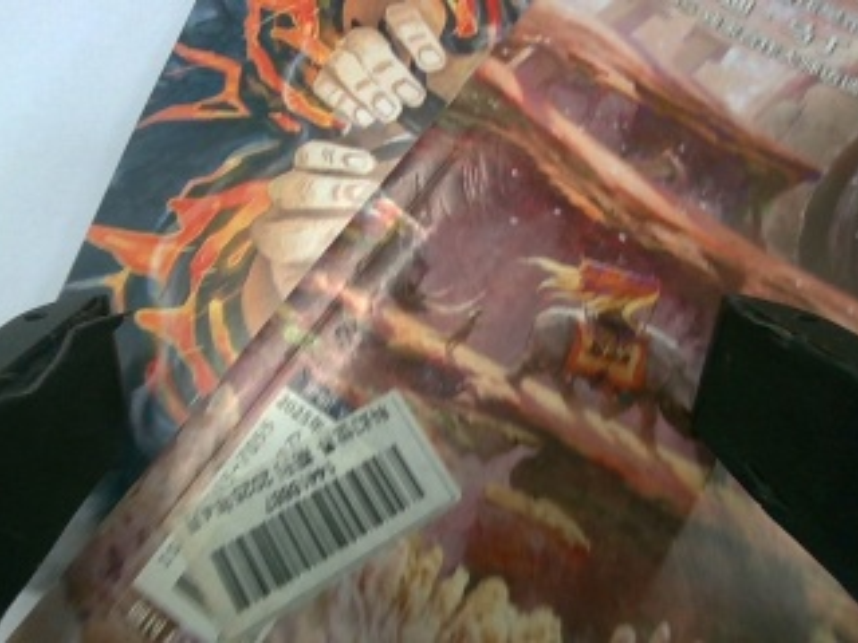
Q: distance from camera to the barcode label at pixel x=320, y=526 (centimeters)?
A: 9.1cm
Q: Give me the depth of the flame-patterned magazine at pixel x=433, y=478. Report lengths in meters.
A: 0.093m
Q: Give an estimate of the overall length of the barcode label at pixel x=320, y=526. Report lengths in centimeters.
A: 3.2cm
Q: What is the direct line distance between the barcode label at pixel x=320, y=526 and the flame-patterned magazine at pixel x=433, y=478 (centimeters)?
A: 1.9cm
